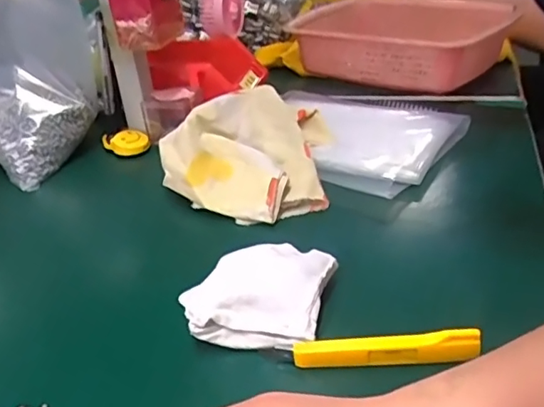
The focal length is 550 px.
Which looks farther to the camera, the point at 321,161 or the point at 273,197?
the point at 321,161

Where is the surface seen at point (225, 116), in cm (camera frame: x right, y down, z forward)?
(-4.7, -8.9, 56.4)

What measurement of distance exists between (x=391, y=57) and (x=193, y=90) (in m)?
0.26

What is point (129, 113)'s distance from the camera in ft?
2.18

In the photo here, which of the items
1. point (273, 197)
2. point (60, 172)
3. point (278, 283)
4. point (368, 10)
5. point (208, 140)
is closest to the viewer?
point (278, 283)

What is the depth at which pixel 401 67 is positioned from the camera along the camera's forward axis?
731mm

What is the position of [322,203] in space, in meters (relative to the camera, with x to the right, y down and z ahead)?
(0.047, 0.000, 0.507)

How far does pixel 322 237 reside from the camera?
518 mm

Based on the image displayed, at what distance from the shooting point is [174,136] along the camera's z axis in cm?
55.6

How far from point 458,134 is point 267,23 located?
0.42 meters

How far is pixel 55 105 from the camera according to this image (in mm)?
621

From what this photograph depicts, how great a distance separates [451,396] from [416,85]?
0.58 metres

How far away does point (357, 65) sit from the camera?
762mm

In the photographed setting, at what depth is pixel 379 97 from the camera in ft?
2.40

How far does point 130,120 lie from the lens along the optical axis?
0.67 meters

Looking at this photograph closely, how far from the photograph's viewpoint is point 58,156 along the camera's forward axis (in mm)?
616

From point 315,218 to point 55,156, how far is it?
0.999ft

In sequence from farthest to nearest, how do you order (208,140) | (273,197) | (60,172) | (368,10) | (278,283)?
(368,10) → (60,172) → (208,140) → (273,197) → (278,283)

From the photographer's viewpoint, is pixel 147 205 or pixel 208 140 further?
pixel 147 205

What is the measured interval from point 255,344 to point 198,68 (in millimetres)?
393

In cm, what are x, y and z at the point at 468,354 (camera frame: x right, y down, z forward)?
(12.1, 9.3, 34.2)

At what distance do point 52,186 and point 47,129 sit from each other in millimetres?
85

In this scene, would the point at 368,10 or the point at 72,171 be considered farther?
the point at 368,10
